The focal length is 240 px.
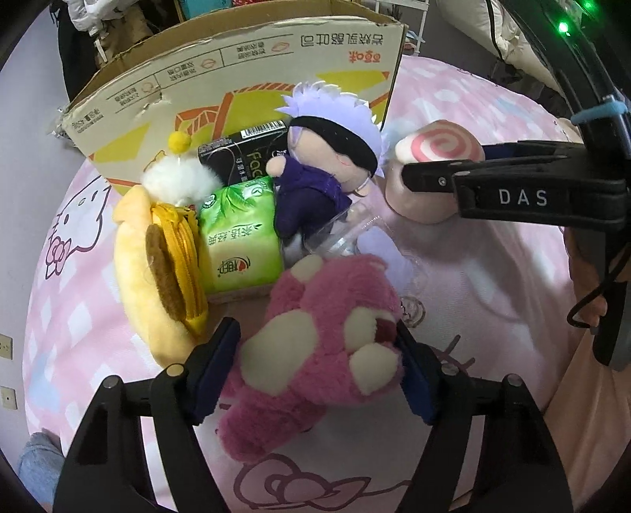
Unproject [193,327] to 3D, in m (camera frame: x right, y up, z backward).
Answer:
(-0.059, -0.035, -0.107)

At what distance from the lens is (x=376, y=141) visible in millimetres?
146

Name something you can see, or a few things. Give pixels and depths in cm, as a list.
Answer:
- pink bear (316, 351): 8.9 cm
- black packet (244, 157): 15.3 cm
- white fluffy ball (178, 182): 13.3 cm
- pink bedsheet (493, 299): 14.4 cm
- yellow zip pouch (158, 272): 9.2 cm
- green tissue pack (240, 240): 13.4 cm

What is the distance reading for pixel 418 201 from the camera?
0.491 ft

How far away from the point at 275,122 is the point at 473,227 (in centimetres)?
17.3

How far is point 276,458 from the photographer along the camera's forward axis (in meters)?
0.103

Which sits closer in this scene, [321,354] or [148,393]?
[148,393]

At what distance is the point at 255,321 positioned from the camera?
140mm

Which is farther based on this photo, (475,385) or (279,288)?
(279,288)

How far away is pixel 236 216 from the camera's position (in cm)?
14.0

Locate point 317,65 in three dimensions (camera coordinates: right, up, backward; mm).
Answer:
(3, 125, -123)

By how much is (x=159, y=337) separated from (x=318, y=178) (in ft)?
0.400

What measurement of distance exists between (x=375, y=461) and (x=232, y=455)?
0.084 metres

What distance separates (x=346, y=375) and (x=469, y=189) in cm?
8.6

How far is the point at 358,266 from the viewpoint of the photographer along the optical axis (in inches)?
4.14

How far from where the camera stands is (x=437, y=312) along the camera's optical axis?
0.466ft

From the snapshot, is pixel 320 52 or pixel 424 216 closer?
pixel 320 52

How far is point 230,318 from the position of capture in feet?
0.332
